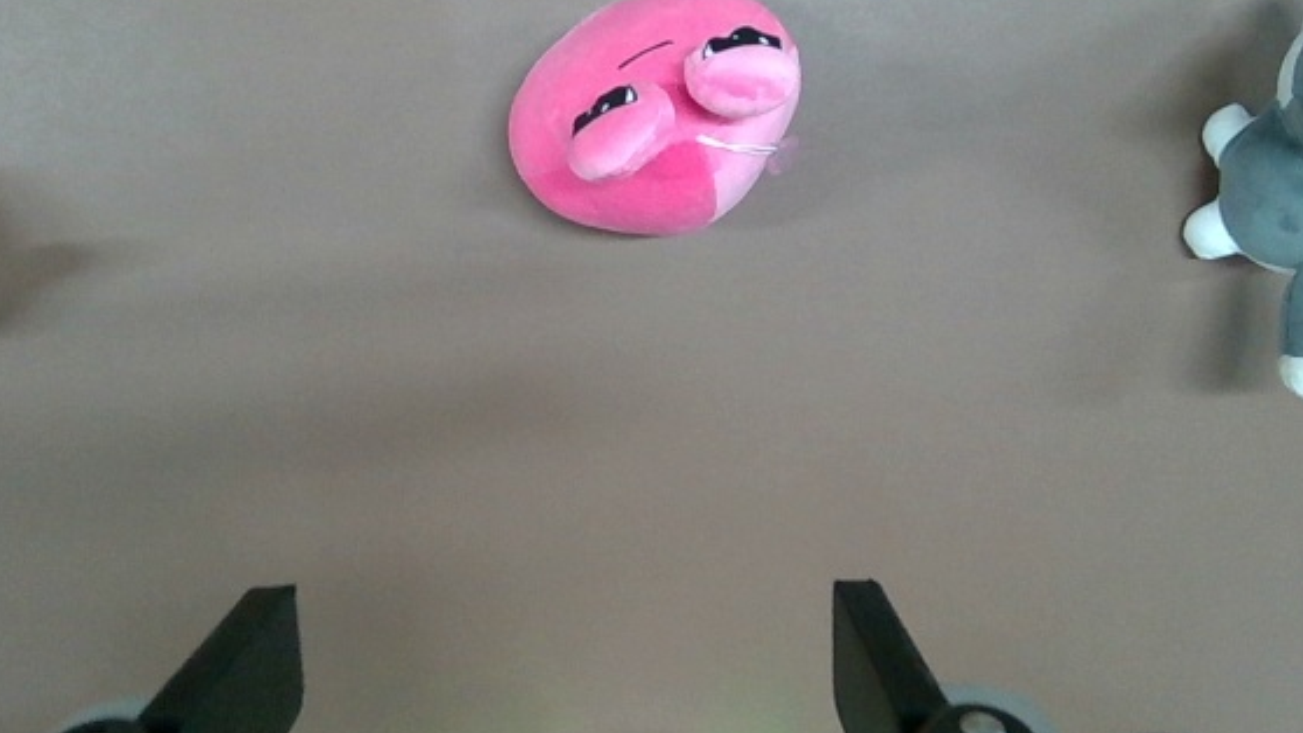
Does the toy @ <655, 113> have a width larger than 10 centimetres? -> Yes.
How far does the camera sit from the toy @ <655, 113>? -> I'd estimate 46.1 centimetres.
